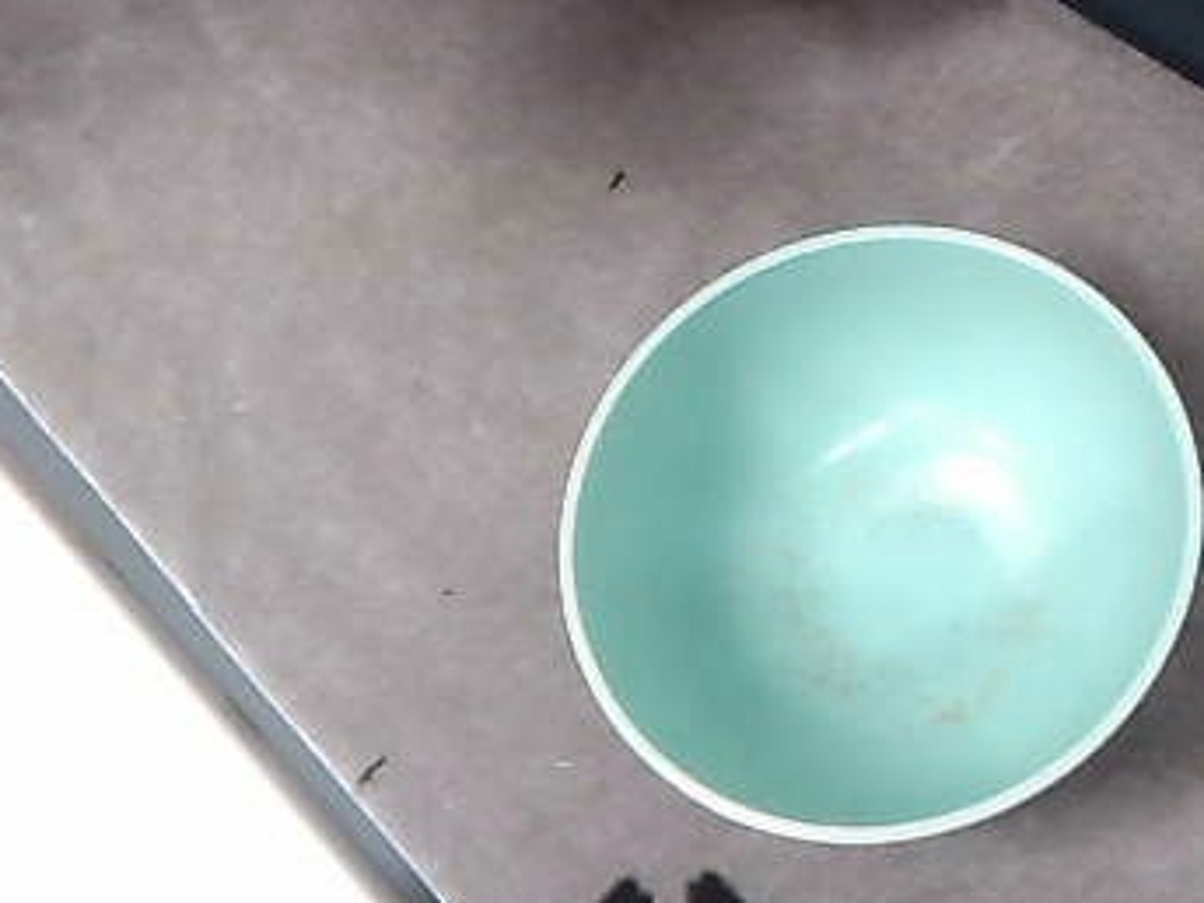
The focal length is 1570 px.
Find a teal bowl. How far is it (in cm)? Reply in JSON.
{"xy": [880, 554], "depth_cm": 34.7}
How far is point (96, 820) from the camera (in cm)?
38.8
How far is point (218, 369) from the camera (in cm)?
42.2
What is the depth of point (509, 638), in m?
0.371
